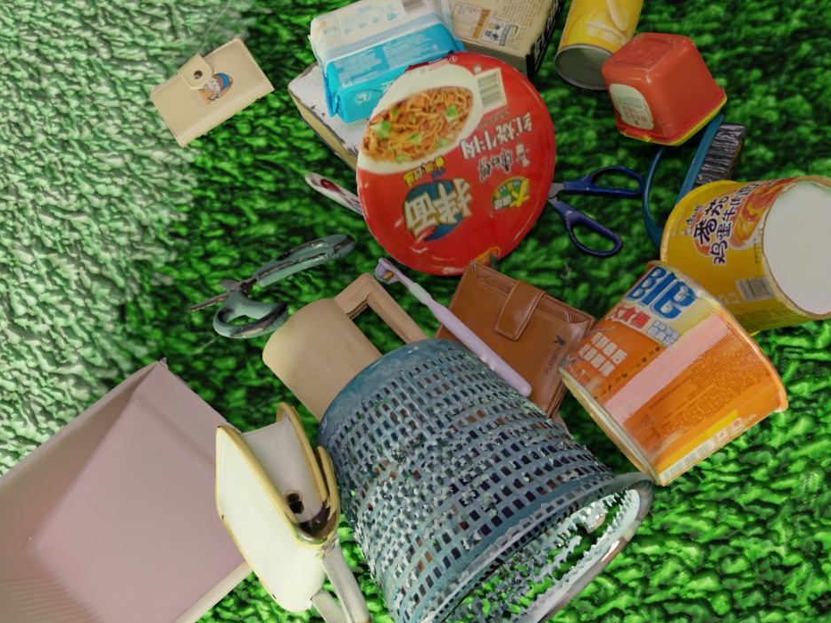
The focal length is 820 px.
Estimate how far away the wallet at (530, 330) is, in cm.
71.4
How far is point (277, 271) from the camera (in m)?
0.725
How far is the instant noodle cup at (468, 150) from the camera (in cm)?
72.8
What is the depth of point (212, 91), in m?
0.850
